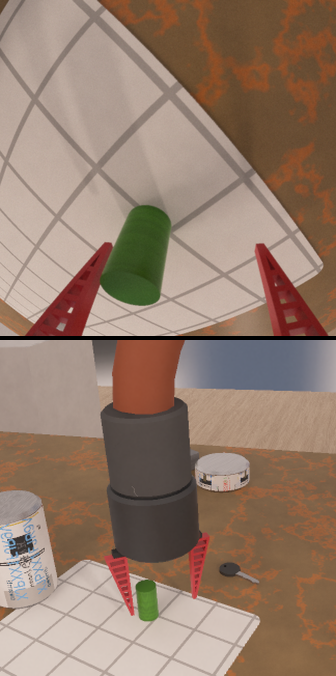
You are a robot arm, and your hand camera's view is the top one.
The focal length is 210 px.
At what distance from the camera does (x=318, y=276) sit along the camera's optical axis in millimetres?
101

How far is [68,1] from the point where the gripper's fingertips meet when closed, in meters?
0.11

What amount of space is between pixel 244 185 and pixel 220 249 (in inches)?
1.46

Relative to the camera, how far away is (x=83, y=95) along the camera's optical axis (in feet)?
0.25

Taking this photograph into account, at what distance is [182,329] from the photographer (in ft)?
0.46

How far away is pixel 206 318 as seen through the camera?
128 millimetres

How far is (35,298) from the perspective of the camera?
0.532 ft

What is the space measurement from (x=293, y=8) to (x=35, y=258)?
0.20 metres

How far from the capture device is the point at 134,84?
0.233 ft

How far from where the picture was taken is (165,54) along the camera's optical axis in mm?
66

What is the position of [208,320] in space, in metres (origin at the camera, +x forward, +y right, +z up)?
(0.129, 0.027, -0.117)

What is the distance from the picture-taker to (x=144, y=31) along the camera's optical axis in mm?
64

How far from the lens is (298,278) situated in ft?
0.33

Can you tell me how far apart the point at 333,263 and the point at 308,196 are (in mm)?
67

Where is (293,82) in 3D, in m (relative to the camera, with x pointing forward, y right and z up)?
(0.063, 0.045, 0.032)

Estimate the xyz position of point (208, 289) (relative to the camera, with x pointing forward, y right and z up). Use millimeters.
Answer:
(111, 22, -74)

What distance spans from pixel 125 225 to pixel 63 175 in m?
0.04

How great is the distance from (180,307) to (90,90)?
0.14m

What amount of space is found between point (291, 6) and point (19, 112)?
0.404 ft
